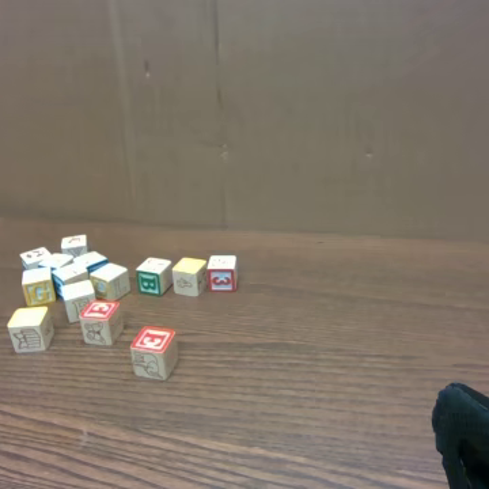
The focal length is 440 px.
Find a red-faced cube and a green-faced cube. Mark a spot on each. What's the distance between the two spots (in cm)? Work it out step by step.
Red-faced cube: at (223, 262), depth ≈ 49.1 cm
Green-faced cube: at (154, 270), depth ≈ 48.7 cm
Difference in the image plane ≈ 7.7 cm
Depth difference = 49.1 - 48.7 = 0.4 cm
Straight-line distance = sqrt(difference in the image plane^2 + depth difference^2) = sqrt(7.7^2 + 0.4^2) = 7.7 cm
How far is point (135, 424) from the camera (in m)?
0.330
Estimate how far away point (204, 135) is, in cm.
60.3
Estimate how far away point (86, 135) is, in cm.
65.0
